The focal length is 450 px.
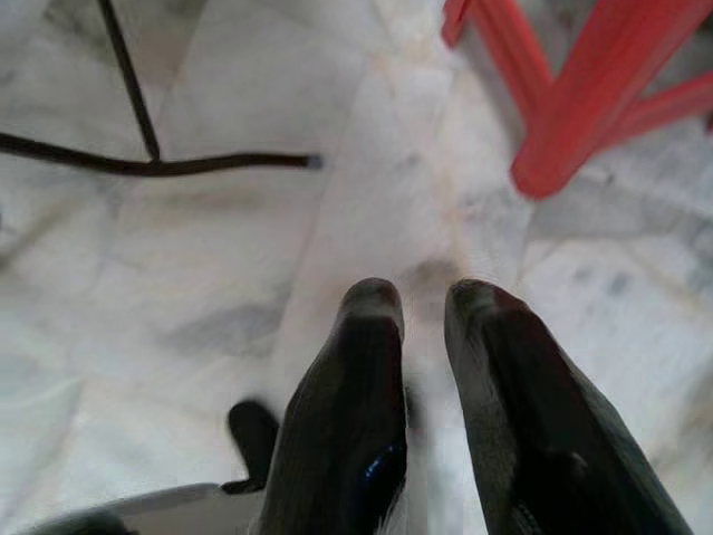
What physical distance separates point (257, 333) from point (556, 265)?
0.456m

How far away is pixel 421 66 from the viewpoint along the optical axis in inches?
29.23

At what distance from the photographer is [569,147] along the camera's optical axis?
1.784 ft

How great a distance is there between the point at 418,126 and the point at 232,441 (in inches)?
21.96

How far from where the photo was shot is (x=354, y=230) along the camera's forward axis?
2.297ft

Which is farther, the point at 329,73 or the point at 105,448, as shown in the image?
the point at 329,73

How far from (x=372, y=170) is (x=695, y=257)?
490 mm

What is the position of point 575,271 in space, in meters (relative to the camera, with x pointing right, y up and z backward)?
(0.321, -0.006, -0.661)

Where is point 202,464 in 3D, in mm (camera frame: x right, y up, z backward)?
(-224, -286, -660)

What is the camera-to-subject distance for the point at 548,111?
531 millimetres

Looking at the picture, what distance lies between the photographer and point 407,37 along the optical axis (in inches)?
29.85

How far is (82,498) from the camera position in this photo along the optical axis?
2.214ft

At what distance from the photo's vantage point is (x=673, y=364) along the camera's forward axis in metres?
0.630

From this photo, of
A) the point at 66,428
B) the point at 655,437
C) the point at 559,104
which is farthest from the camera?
the point at 66,428

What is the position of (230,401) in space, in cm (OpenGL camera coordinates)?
(-18.6, -19.8, -67.1)

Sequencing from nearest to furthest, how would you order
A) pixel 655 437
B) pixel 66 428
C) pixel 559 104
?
pixel 559 104
pixel 655 437
pixel 66 428

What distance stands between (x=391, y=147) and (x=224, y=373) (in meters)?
0.433

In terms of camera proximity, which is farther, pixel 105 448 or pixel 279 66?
pixel 279 66

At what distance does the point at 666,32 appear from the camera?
0.377 m

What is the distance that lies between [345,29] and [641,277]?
0.627 metres

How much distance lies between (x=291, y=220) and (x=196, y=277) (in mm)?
174

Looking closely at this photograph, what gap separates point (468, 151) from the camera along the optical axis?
0.705 m

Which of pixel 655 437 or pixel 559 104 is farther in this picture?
pixel 655 437
